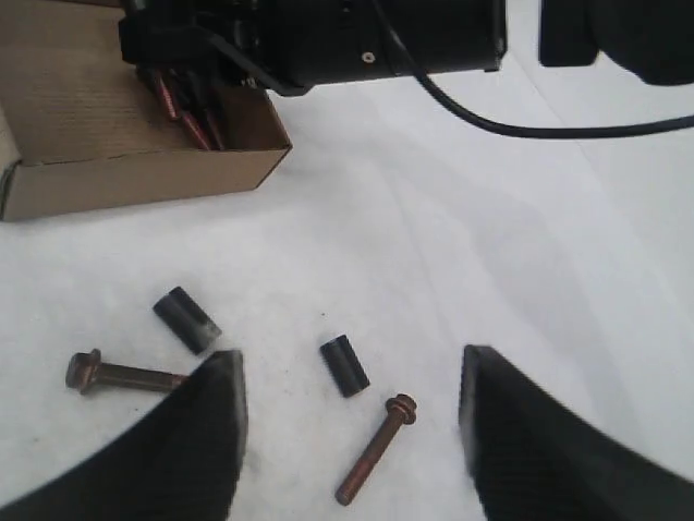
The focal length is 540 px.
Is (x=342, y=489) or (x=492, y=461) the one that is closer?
(x=492, y=461)

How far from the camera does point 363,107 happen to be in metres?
0.464

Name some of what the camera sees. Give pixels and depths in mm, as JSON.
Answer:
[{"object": "box", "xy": [129, 178], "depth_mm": 266}]

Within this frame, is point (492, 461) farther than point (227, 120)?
No

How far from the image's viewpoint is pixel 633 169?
2.003 ft

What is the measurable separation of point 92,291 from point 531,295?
36.1 centimetres

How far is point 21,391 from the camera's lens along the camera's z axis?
0.755 feet

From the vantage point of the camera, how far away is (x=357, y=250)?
383 mm

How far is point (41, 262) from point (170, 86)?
0.439 feet

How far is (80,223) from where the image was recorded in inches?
10.85

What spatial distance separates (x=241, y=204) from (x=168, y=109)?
0.072 m

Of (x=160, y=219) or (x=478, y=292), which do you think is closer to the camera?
(x=160, y=219)

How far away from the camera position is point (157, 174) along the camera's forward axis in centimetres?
27.4

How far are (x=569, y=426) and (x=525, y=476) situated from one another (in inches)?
0.67

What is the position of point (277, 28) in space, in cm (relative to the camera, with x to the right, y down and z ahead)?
(-3.4, -11.2, 25.7)

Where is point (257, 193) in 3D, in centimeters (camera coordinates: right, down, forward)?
(-5.9, -4.4, 35.3)

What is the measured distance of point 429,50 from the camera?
0.239m

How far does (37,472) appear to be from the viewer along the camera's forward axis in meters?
0.222
